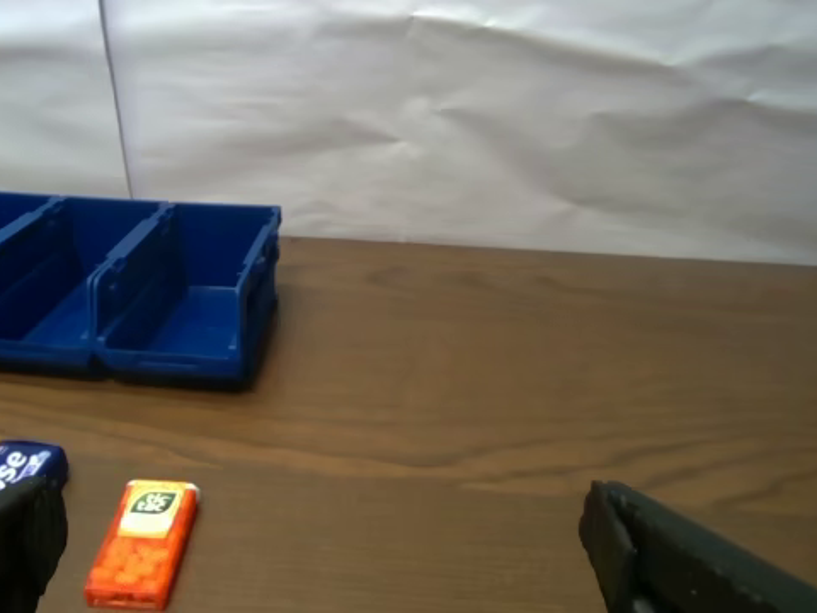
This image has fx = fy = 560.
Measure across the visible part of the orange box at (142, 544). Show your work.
Physical size ≈ 3.8 cm
Opposite edges: (107, 533), (180, 557)
Apparent size = sqrt((180 - 107)^2 + (557 - 533)^2) = 77 px
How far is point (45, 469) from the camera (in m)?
0.288
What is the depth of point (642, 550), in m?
0.083
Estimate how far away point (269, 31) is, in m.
0.488
